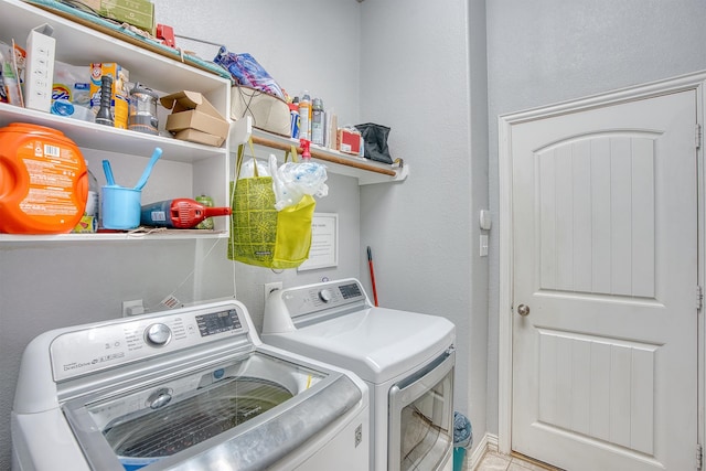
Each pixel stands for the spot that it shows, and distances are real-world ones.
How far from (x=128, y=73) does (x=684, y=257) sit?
2.64 m

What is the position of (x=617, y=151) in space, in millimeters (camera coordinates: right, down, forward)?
(1488, -472, 1901)

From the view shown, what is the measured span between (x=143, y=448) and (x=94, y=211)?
2.33 feet

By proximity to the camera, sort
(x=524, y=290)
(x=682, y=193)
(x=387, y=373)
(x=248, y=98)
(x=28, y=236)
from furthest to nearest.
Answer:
(x=524, y=290) → (x=682, y=193) → (x=248, y=98) → (x=387, y=373) → (x=28, y=236)

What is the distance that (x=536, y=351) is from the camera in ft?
7.07

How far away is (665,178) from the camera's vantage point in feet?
5.86

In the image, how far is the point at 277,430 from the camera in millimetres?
788

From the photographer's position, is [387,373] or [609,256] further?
[609,256]

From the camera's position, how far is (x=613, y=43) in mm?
1902

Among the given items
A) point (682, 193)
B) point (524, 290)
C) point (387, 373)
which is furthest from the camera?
point (524, 290)

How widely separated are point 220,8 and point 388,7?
1297 millimetres

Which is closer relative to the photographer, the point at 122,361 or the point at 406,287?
the point at 122,361

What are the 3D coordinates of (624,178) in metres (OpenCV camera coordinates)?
(1.52, -0.32, 1.88)

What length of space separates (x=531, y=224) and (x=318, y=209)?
1.37 m

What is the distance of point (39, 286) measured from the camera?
114 cm

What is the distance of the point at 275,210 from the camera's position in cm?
123

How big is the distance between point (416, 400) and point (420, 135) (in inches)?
64.0

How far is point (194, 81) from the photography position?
1.31 m

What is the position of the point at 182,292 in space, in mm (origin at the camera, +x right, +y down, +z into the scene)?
(-759, 255, 1503)

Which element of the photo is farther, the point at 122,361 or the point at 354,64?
the point at 354,64

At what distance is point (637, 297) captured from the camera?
6.14ft

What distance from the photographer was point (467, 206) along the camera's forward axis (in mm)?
2043

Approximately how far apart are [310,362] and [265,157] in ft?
3.66
